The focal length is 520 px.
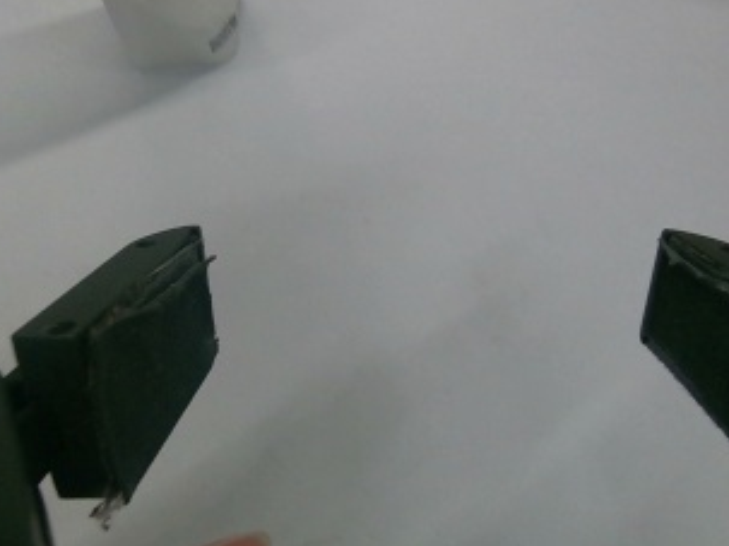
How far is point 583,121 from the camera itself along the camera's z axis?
21.1 cm

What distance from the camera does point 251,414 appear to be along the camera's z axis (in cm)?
14.2

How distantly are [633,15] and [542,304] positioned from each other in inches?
7.31

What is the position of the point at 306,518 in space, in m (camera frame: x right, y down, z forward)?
(-0.014, 0.060, 0.129)

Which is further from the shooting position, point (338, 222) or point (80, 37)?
point (80, 37)

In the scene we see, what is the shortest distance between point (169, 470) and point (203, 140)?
115mm

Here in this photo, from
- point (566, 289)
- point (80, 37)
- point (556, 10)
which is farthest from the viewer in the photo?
point (556, 10)

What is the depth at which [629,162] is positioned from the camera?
19.9 centimetres

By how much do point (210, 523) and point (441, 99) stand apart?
0.170 m

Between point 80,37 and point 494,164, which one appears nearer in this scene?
point 494,164

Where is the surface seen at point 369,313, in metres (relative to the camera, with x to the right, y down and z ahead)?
(0.002, 0.012, 0.159)

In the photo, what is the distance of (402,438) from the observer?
0.460 feet

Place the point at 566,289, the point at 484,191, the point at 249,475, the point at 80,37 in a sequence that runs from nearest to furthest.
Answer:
the point at 249,475 → the point at 566,289 → the point at 484,191 → the point at 80,37

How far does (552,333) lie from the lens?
6.25 inches

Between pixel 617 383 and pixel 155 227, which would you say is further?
pixel 155 227

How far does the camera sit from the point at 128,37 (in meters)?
0.199

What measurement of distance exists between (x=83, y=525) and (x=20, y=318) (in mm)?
63

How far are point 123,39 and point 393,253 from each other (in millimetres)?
133

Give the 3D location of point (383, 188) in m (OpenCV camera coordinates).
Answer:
(0.007, -0.030, 0.185)

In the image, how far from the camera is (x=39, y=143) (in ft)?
0.619

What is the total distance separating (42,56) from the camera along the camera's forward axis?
0.698ft

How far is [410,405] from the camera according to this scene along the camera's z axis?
145mm

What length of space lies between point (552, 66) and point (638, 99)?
41 millimetres
